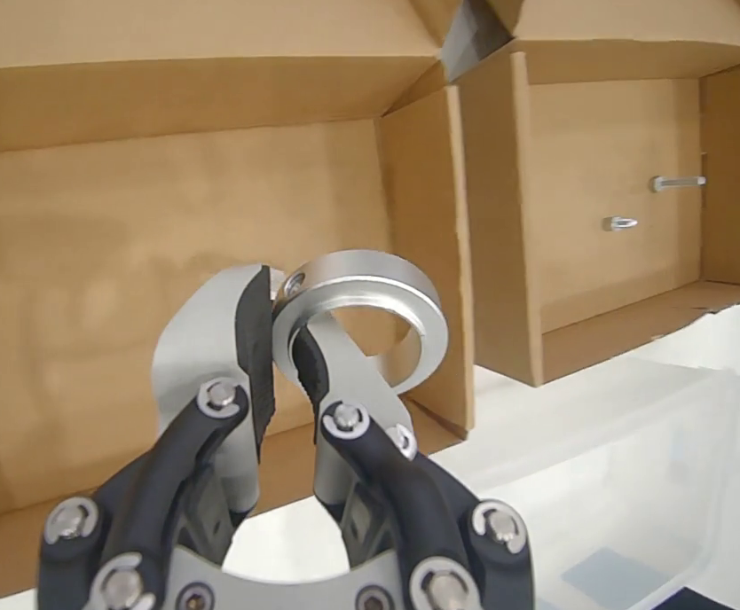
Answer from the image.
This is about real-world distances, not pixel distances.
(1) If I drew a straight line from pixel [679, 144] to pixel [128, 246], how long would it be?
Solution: 502 mm
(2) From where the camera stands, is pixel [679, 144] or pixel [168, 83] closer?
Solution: pixel [168, 83]
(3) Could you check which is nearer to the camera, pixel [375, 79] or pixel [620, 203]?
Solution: pixel [375, 79]
